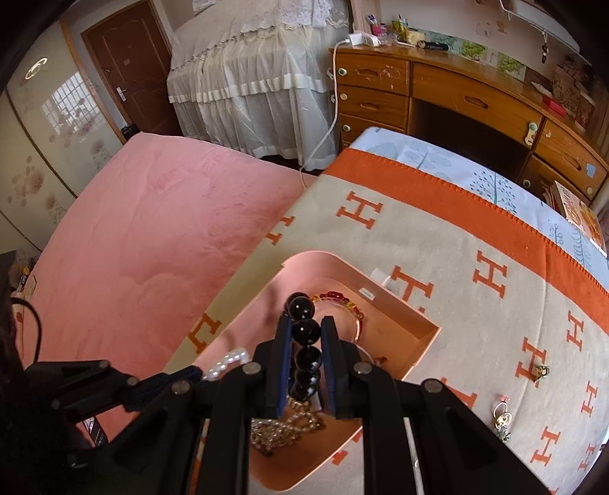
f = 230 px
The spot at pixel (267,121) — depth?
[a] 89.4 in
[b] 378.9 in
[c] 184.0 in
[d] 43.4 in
[d]
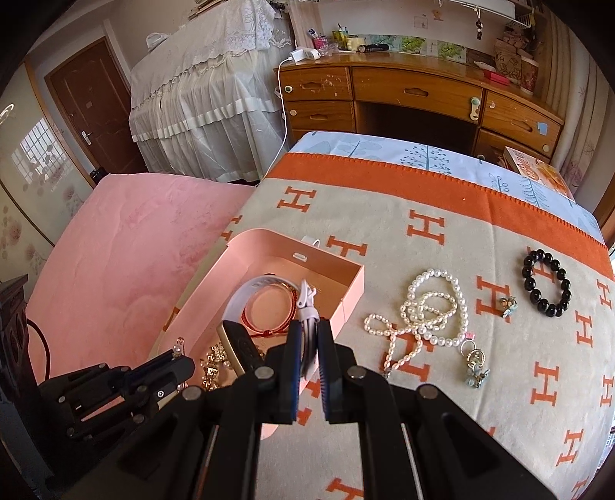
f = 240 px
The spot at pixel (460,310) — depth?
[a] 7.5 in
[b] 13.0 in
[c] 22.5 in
[a]
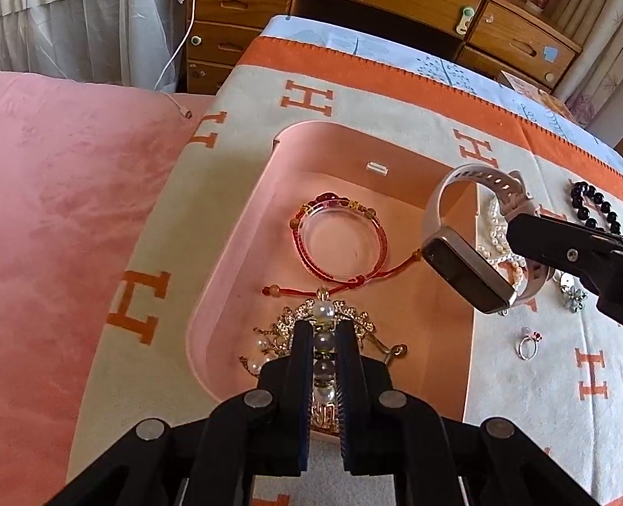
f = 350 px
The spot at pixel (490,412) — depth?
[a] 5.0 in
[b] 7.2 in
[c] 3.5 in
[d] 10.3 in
[b]
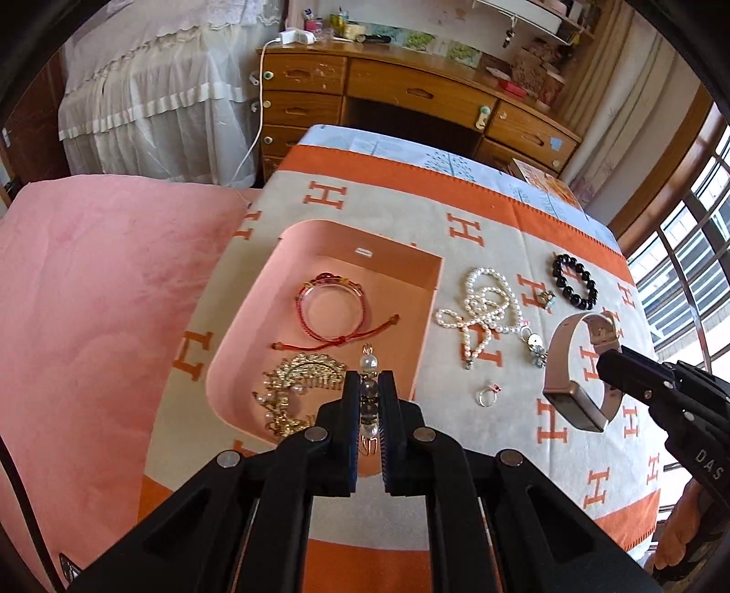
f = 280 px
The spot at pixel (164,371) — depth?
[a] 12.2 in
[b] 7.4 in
[a]
